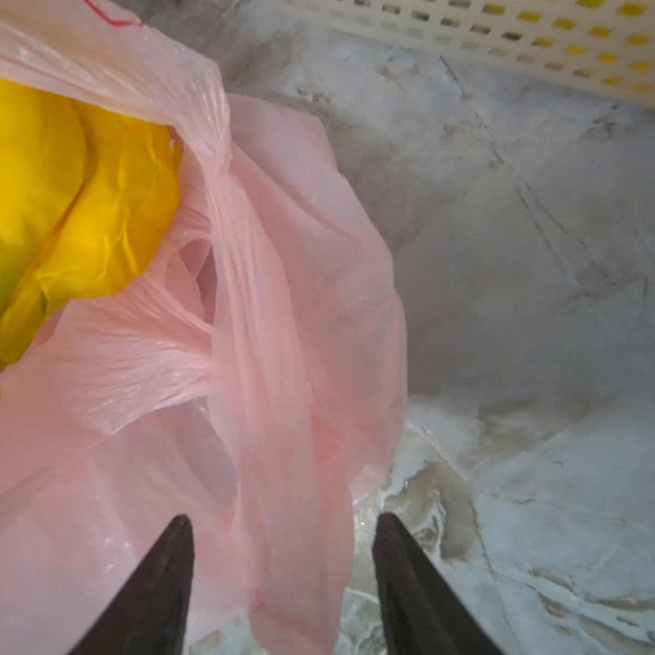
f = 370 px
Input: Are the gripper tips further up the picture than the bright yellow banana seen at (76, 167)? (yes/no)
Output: No.
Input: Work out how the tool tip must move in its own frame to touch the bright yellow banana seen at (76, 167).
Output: Left 0.066 m, up 0.078 m and forward 0.059 m.
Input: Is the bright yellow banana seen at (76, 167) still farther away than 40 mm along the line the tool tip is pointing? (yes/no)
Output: Yes.
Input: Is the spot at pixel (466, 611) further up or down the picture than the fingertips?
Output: Down.
